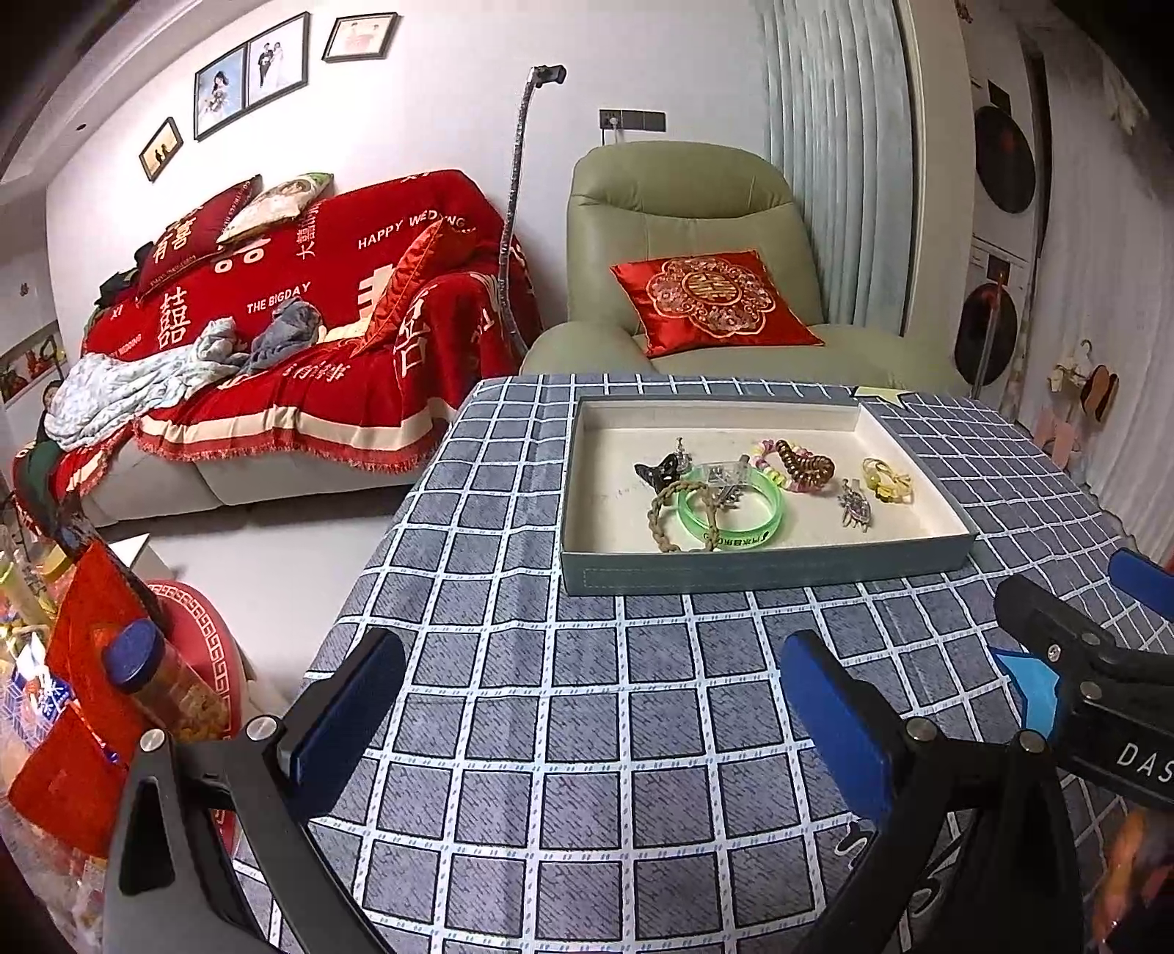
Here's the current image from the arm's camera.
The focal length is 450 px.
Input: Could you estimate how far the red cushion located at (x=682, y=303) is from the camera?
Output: I'd say 939 mm.
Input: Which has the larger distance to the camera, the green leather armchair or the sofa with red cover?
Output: The green leather armchair, it's more distant.
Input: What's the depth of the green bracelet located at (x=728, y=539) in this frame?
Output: It's 279 mm away.
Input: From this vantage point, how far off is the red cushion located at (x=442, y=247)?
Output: Around 904 mm.
